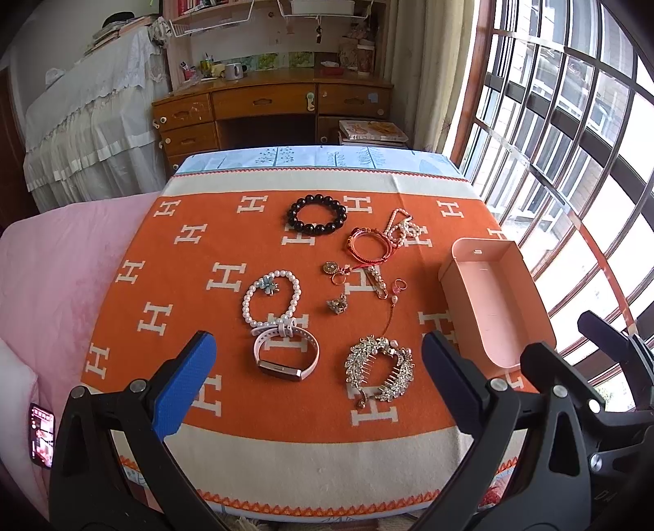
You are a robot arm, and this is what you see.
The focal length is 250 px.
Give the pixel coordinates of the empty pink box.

(497, 302)

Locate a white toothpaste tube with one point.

white toothpaste tube not found

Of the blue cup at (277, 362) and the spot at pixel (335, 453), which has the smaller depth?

no blue cup visible

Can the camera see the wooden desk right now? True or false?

true

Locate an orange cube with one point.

no orange cube in view

